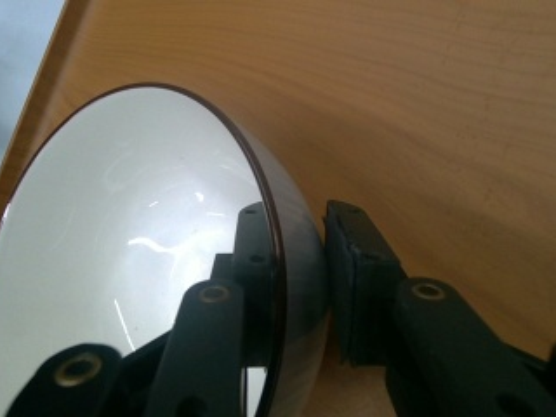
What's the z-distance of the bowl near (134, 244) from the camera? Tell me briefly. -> 16.5cm or so.
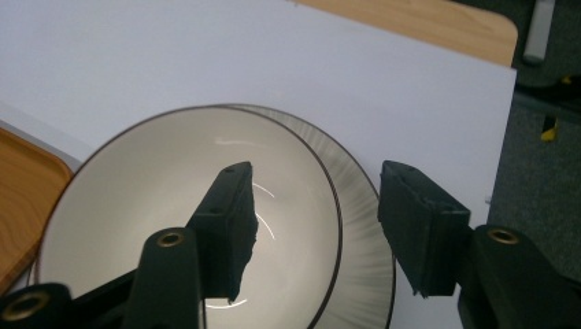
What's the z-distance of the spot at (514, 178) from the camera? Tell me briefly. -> 82.8cm or so.
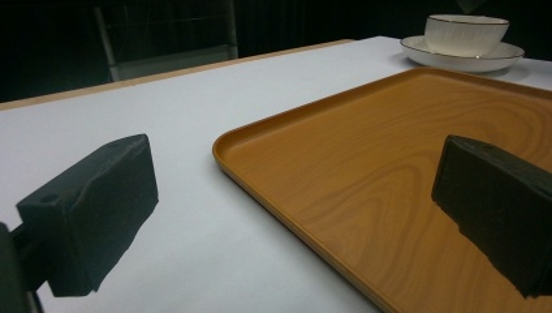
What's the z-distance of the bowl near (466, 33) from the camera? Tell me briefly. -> 44.4cm or so.
